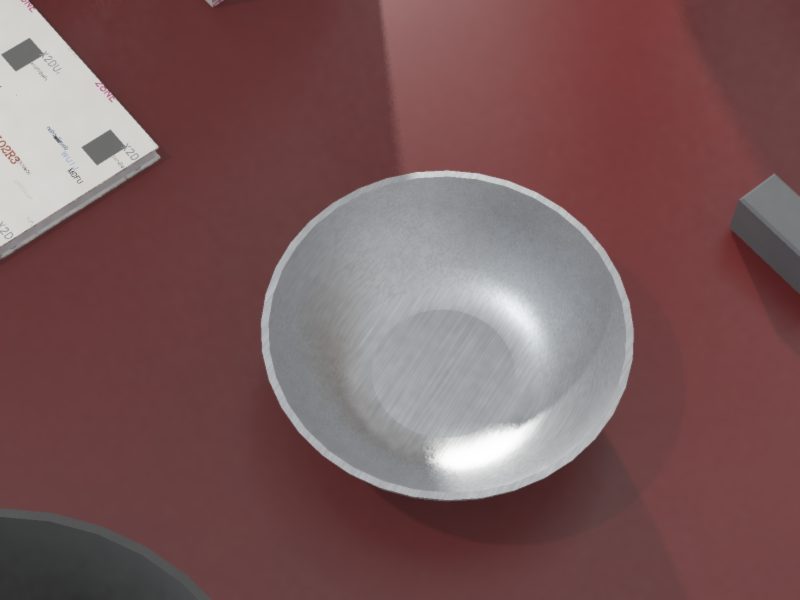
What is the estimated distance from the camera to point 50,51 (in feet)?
2.557

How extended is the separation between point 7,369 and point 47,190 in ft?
0.280

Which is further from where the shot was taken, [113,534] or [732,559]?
[732,559]

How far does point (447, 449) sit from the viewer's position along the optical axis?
0.690 m

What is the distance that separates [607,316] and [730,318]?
0.230ft

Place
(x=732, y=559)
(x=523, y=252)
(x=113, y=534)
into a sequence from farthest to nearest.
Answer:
1. (x=523, y=252)
2. (x=732, y=559)
3. (x=113, y=534)

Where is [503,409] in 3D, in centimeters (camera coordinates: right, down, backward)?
(4.3, 4.6, -69.9)

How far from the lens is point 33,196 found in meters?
0.740

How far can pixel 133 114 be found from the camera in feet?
2.540

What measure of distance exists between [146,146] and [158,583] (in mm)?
254

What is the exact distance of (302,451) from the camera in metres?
0.693

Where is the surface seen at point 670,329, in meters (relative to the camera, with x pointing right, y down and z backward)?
(0.117, 0.013, -0.724)

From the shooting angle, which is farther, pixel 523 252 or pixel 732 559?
pixel 523 252

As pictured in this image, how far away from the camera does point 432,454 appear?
688 millimetres

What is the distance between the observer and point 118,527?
676mm

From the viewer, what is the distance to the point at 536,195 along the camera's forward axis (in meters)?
0.703

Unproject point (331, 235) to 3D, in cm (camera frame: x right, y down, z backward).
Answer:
(-2.9, -2.7, -70.3)

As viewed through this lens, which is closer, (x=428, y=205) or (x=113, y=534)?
(x=113, y=534)

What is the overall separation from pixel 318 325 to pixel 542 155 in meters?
0.141

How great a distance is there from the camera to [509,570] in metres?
0.669

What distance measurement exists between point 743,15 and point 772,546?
27.2cm

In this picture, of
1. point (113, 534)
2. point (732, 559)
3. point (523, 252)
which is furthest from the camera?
point (523, 252)

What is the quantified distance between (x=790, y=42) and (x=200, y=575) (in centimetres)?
37.9
